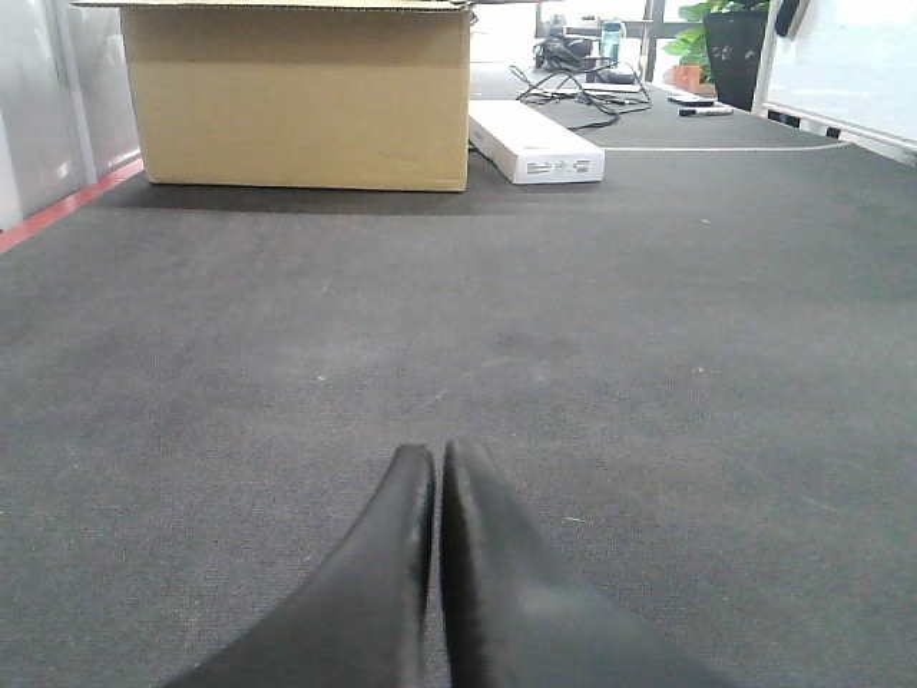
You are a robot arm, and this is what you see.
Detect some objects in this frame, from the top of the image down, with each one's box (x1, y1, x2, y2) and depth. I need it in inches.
1. brown cardboard box: [75, 0, 470, 191]; 38.1 in
2. whiteboard: [757, 0, 917, 150]; 57.3 in
3. black cable: [510, 63, 652, 132]; 74.4 in
4. white box: [469, 100, 605, 185]; 43.5 in

